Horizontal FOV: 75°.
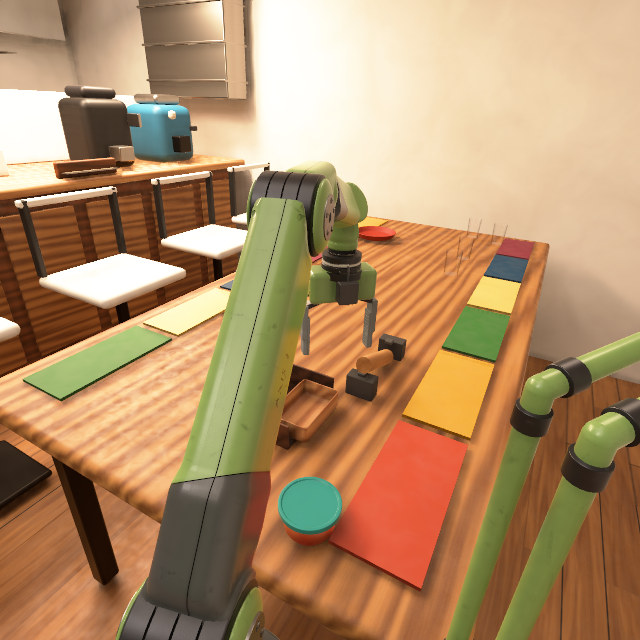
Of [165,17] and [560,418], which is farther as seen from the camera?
[165,17]

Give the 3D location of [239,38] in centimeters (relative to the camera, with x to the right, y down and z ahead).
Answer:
(-53.8, -188.2, 278.4)

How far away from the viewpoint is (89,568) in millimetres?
1404

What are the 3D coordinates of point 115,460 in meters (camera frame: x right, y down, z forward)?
(-0.394, 0.271, 0.802)

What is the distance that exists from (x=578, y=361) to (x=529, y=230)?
252.2 cm

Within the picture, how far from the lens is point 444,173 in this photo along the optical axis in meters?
2.579

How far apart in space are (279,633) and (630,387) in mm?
2370

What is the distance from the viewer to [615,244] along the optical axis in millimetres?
2292

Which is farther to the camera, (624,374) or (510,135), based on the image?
(624,374)

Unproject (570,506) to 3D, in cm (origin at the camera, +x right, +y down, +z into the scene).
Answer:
(14.3, 10.6, 23.8)

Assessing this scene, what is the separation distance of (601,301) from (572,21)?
4.807 ft

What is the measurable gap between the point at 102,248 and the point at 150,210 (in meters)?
0.409

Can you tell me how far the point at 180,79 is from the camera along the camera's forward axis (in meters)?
2.931

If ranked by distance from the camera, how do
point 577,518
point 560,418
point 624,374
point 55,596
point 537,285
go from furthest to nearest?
point 624,374
point 560,418
point 537,285
point 55,596
point 577,518

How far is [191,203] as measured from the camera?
2.881 m

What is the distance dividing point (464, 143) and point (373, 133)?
0.582m

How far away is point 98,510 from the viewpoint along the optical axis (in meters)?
1.229

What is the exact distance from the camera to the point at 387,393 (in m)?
1.022

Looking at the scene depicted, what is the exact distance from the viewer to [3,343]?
80.20 inches

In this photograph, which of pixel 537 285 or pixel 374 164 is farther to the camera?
pixel 374 164

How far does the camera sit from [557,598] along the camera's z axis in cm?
136.8

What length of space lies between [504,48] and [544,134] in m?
0.496

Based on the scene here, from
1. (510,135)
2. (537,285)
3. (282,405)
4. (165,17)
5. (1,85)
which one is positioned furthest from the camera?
(1,85)
